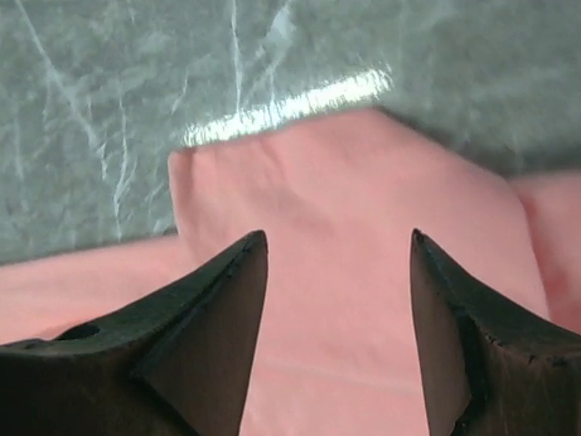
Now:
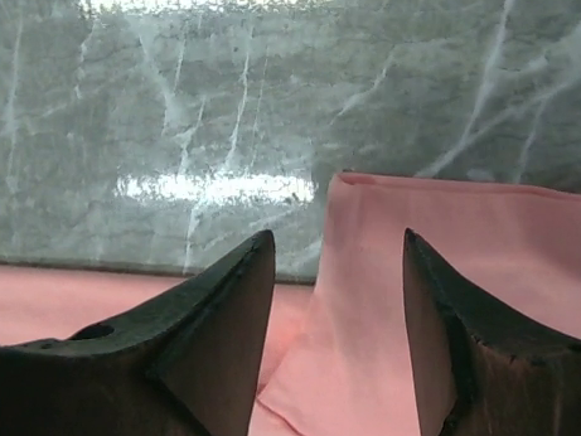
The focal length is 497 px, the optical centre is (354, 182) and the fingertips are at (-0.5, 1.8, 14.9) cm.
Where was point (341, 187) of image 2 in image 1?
[176, 157]
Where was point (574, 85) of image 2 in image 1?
[283, 59]
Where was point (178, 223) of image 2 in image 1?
[109, 208]
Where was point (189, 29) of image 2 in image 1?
[90, 87]
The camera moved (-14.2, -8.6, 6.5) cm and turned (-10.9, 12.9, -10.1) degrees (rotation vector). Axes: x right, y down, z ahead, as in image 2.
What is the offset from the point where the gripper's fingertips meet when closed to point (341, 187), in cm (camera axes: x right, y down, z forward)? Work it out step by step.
In image 1: (176, 157)
Lens distortion: small
Without the rotation = (176, 157) rotated by (10.9, -12.9, 10.1) degrees = (44, 4)
Shift in x = 44 − 341 = -297 px
Pixels from centre = 44 − 354 = -310 px
Depth = (focal length × move right − pixels from centre × move ahead) / shift = (497 × (-14.2) − (-310) × 6.5) / (-297) = (-7057.4 − (-2015)) / (-297) = -5042.4 / (-297) = 17.0 cm
Right of the camera = (x − centre x) × depth / focal length = (341 − 354) × 17.0 / 497 = -0.4 cm
Down from the camera = (y − centre y) × depth / focal length = (187 − 182) × 17.0 / 497 = 0.2 cm
From the fingertips = (right, down, depth) − fingertips = (-0.4, 0.2, 17.0) − (-0.5, 1.8, 14.9) = (0.1, -1.6, 2.1) cm
Would the fingertips close on that exact spot? no
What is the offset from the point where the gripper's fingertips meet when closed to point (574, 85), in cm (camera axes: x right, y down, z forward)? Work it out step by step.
In image 1: (283, 59)
Lens distortion: small
Without the rotation = (283, 59) rotated by (10.9, -12.9, 10.1) degrees = (189, -81)
Shift in x = 189 − 574 = -385 px
Pixels from centre = 189 − 354 = -165 px
Depth = (focal length × move right − pixels from centre × move ahead) / shift = (497 × (-14.2) − (-165) × 6.5) / (-385) = (-7057.4 − (-1072.5)) / (-385) = -5984.9 / (-385) = 15.5 cm
Right of the camera = (x − centre x) × depth / focal length = (574 − 354) × 15.5 / 497 = 6.9 cm
Down from the camera = (y − centre y) × depth / focal length = (85 − 182) × 15.5 / 497 = -3.0 cm
From the fingertips = (right, down, depth) − fingertips = (6.9, -3.0, 15.5) − (-0.5, 1.8, 14.9) = (7.4, -4.8, 0.6) cm
Would the fingertips close on that exact spot? no
